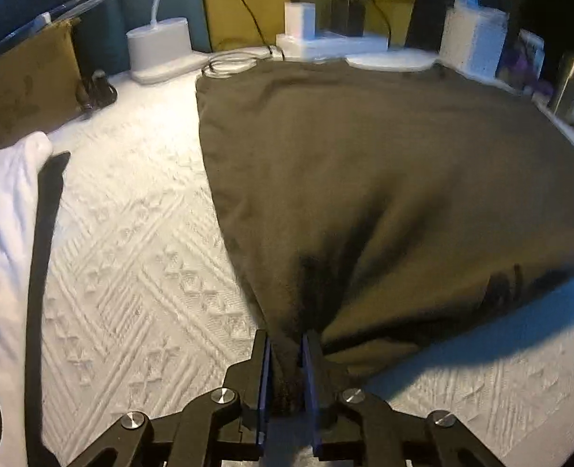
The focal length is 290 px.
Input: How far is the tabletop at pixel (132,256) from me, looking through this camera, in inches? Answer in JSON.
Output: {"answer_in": 6}
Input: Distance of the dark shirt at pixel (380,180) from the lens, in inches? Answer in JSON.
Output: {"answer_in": 7}
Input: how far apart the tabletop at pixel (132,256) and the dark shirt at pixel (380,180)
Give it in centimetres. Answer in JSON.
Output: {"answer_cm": 15}
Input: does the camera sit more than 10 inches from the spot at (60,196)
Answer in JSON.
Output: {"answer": false}
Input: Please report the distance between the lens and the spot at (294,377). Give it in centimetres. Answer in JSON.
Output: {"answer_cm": 11}
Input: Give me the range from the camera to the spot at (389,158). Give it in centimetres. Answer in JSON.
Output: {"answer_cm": 18}
